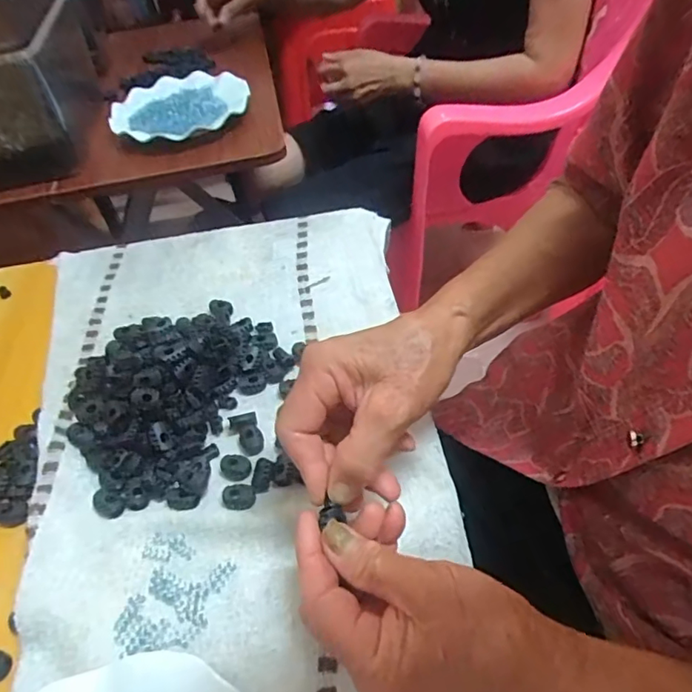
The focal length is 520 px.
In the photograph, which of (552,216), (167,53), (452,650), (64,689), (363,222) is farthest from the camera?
(167,53)

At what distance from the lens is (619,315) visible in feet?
0.942

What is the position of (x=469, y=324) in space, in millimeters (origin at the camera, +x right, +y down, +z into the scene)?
(72, -12, 304)

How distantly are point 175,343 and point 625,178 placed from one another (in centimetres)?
34.2

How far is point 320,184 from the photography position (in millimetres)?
880

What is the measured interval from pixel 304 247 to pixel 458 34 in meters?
0.501

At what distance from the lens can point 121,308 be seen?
1.666 feet

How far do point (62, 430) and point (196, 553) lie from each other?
149 mm

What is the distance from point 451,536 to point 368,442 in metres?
0.107

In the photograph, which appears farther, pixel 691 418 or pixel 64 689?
pixel 64 689

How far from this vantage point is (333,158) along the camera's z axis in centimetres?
85.8

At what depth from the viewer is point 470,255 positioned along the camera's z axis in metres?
1.273

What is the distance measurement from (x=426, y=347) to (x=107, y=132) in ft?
1.884

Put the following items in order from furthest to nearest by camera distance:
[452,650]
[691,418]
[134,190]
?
[134,190] > [691,418] > [452,650]

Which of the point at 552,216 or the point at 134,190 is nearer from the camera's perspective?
the point at 552,216

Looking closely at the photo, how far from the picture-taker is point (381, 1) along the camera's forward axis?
115.5 centimetres

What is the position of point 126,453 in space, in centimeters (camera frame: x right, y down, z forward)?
(-15.7, 7.7, 37.2)

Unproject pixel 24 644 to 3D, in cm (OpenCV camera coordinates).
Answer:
(-18.9, 17.6, 30.6)

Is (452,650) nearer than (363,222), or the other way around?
(452,650)

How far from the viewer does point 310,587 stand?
0.256 m

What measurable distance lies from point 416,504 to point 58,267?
0.454 meters

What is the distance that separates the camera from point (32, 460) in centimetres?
39.0

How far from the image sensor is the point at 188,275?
1.749 ft
